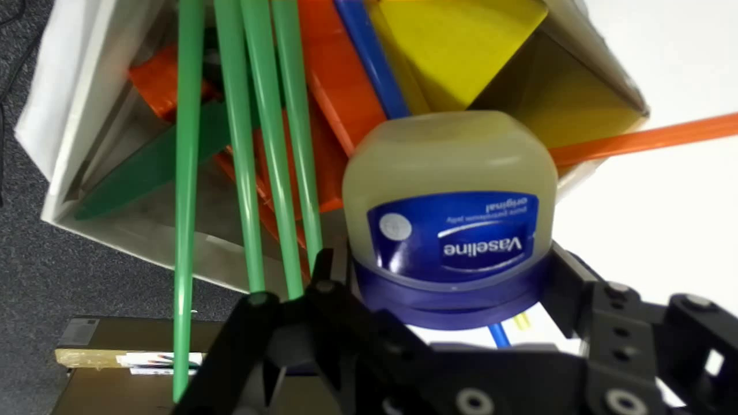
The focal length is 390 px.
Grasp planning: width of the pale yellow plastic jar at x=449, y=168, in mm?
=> 69 millimeters
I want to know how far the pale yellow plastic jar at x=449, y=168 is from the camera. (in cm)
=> 12.0 centimeters
